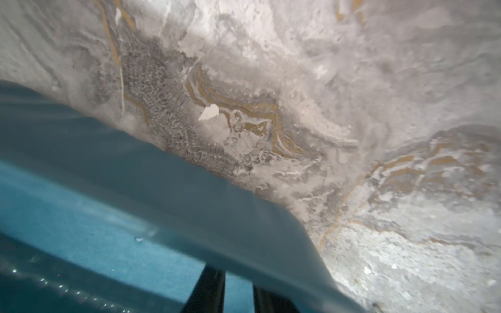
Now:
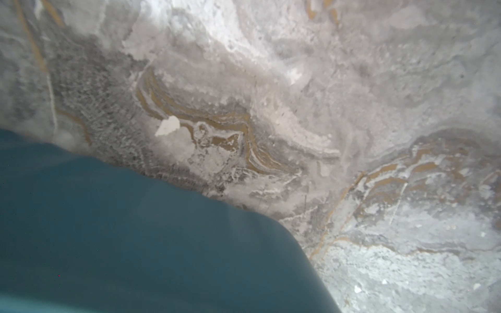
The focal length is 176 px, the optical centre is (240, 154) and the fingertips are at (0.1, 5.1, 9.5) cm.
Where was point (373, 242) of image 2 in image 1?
[385, 227]
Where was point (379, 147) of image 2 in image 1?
[396, 139]
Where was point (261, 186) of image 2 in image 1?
[284, 168]
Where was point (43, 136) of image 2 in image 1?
[114, 117]
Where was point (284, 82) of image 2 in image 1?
[311, 77]
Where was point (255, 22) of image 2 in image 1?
[288, 24]
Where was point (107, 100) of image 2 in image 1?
[163, 89]
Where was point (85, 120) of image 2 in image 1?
[145, 105]
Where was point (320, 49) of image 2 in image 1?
[346, 48]
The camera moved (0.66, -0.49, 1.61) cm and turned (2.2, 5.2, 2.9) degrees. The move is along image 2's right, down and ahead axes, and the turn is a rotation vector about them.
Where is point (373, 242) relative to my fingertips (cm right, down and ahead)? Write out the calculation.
In image 1: (385, 227)
Lens distortion: small
Without the rotation = (385, 227) rotated by (-2.2, -5.2, -2.9) degrees = (365, 223)
Parallax in y = 223 - 242 = -19 px
Pixels from centre = 223 - 154 = 69 px
Depth = (focal length * move down - pixels from centre * move ahead) / parallax = (176 * (-0.49) - 69 * 1.61) / (-19) = (-86.24 - 111.09) / (-19) = -197.33 / (-19) = 10.4 cm
Right of the camera: about 7.9 cm
Down from the camera: about 4.9 cm
From the fingertips = (right, down, depth) - fingertips = (7.9, 4.9, 10.4) - (0.1, 5.1, 9.5) = (7.8, -0.2, 0.9) cm
Between the fingers? no
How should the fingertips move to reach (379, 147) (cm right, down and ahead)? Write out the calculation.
In image 1: (396, 139)
Lens distortion: small, but non-square pixels can throw off triangulation
Depth: about 9.5 cm
Right of the camera = (x - centre x) * depth / focal length = (379 - 240) * 9.5 / 176 = 7.5 cm
Down from the camera = (y - centre y) * depth / focal length = (147 - 154) * 9.5 / 176 = -0.4 cm
From the fingertips = (right, down, depth) - fingertips = (7.5, -0.4, 9.5) - (0.1, 5.1, 9.5) = (7.4, -5.5, 0.0) cm
Between the fingers? no
